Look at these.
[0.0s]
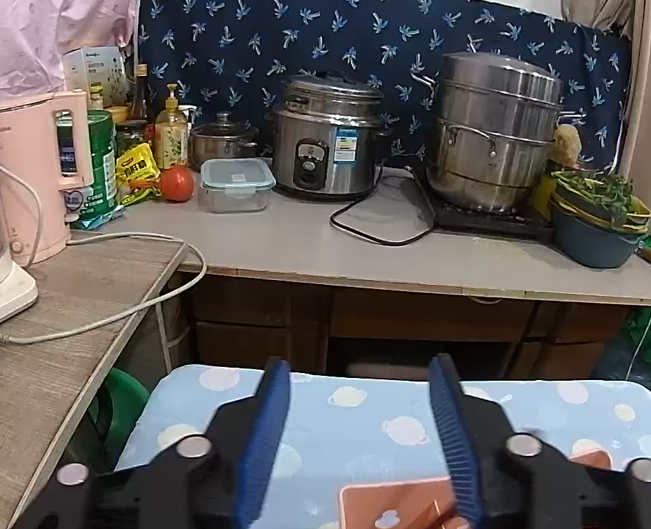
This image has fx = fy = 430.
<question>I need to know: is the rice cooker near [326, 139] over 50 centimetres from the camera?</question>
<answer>Yes.</answer>
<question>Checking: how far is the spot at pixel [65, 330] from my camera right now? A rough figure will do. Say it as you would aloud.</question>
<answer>Forty-three centimetres.</answer>
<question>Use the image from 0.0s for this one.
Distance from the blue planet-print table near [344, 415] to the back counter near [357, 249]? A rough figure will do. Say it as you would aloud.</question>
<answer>Thirty-five centimetres.</answer>
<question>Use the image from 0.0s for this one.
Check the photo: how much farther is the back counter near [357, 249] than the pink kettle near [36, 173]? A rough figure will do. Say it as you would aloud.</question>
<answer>Twenty-three centimetres.</answer>
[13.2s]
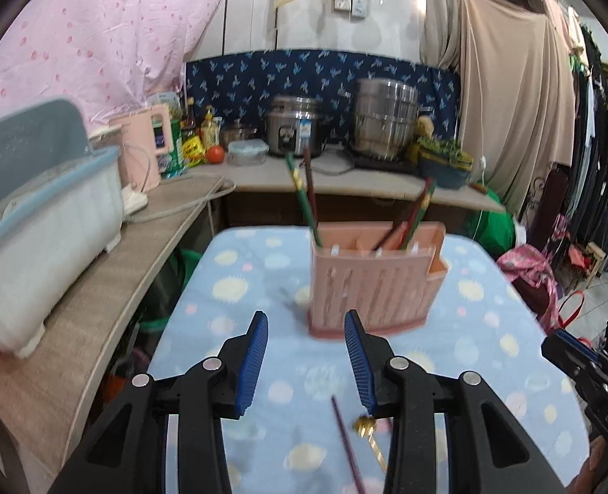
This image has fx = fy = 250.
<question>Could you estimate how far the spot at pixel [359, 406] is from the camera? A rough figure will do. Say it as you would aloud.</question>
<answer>Twenty-four centimetres.</answer>
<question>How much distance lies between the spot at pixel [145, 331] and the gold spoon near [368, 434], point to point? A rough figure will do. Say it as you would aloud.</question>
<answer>Fifty-three centimetres.</answer>
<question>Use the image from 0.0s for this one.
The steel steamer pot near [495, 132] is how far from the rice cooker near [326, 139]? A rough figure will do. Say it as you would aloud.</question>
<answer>Thirty-four centimetres.</answer>
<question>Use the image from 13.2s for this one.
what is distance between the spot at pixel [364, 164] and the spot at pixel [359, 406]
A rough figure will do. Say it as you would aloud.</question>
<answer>Eighty-five centimetres.</answer>
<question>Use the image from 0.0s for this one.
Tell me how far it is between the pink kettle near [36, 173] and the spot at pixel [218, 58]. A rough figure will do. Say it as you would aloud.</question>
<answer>Seventy-one centimetres.</answer>
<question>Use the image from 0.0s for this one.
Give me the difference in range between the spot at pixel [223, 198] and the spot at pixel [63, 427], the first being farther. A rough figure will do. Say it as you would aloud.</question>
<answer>Fifty-one centimetres.</answer>
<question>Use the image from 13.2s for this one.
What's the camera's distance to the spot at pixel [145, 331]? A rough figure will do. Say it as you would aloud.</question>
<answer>Forty-nine centimetres.</answer>
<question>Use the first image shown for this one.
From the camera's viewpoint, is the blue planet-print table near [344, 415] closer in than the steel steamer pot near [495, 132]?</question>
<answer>Yes.</answer>
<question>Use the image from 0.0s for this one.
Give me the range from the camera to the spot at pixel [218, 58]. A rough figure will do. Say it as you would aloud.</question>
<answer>One hundred five centimetres.</answer>
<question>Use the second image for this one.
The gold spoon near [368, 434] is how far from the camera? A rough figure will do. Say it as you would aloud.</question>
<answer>Twenty-one centimetres.</answer>
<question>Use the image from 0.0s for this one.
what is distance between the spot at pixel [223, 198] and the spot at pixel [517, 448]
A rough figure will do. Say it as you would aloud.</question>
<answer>Eighty centimetres.</answer>
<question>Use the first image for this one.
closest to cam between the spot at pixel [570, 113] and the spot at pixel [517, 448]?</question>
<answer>The spot at pixel [517, 448].</answer>
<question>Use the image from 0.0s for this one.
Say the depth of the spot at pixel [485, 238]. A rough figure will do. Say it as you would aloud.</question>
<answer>Eighty-four centimetres.</answer>
